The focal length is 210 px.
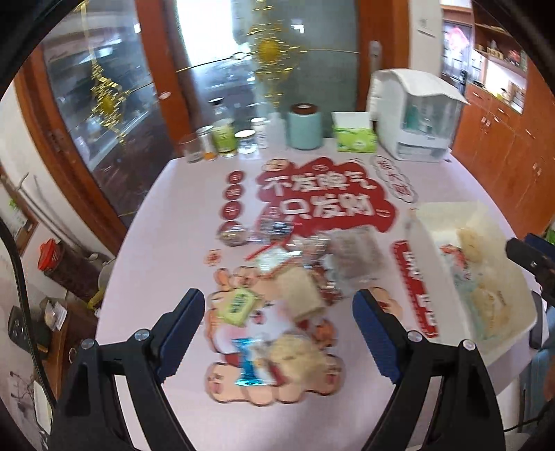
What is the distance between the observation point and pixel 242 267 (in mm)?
386

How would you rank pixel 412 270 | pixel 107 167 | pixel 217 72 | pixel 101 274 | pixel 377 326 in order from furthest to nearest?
pixel 101 274
pixel 107 167
pixel 217 72
pixel 412 270
pixel 377 326

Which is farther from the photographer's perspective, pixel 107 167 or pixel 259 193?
pixel 107 167

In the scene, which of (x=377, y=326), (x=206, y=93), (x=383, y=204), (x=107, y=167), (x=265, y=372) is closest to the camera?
(x=377, y=326)

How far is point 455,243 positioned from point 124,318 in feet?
2.390

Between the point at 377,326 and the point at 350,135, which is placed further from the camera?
the point at 350,135

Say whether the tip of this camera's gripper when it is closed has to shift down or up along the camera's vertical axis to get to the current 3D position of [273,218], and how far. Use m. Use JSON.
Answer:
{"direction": "up", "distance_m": 0.070}

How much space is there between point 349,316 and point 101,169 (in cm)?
116.9

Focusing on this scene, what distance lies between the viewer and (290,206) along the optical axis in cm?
47.6

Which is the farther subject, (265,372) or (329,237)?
(329,237)

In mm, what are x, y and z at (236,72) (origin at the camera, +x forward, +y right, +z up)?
(518, -125, 508)

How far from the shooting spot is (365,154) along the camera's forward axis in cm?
59.9

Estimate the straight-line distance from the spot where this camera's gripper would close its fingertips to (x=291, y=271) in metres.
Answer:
0.227

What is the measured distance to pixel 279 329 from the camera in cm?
30.9

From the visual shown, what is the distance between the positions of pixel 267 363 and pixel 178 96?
75.4 cm

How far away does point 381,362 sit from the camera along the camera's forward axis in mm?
71

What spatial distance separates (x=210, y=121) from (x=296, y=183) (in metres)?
0.353

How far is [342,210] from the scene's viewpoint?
453mm

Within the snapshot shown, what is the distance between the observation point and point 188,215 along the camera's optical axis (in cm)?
49.3

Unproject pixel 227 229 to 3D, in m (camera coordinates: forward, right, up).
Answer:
(0.448, -0.103, 0.011)

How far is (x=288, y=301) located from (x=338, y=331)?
93 mm

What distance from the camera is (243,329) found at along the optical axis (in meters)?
0.313

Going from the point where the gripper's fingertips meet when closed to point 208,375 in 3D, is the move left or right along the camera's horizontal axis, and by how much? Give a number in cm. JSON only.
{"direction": "left", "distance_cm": 10.3}

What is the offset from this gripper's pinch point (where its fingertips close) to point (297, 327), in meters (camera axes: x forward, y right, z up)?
(0.177, 0.033, -0.108)

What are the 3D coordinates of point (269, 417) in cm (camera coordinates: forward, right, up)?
(21.8, -1.0, -25.7)

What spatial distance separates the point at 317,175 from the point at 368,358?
44.7 cm

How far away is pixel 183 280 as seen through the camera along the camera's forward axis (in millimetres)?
378
